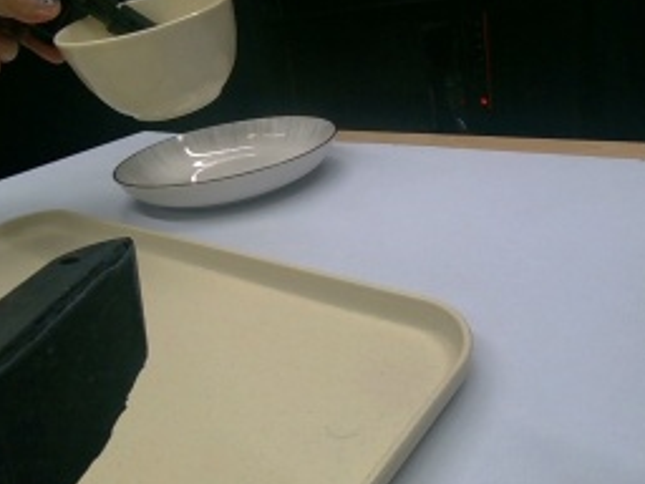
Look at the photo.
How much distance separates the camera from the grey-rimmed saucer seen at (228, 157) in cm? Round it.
Roughly 51 cm.

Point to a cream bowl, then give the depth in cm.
(154, 49), 35 cm

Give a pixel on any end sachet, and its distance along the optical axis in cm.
Not in the image.

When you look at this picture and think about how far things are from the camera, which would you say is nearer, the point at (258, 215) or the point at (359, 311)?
The point at (359, 311).

